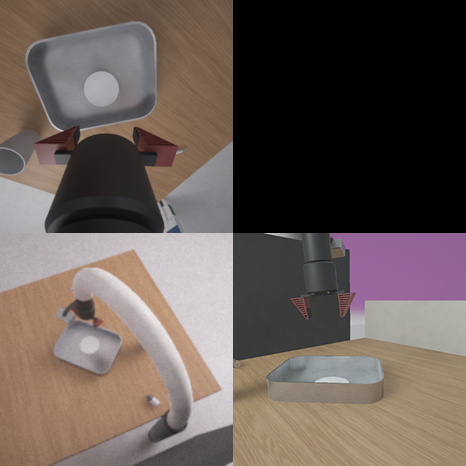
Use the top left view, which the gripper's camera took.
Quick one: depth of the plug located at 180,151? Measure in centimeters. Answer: 40.7
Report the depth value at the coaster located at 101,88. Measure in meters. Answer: 0.291
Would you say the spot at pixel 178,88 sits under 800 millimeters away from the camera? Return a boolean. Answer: true
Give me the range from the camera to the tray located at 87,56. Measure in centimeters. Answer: 26.2
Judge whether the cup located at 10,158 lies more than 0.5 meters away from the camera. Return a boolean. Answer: false
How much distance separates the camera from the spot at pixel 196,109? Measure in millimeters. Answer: 362
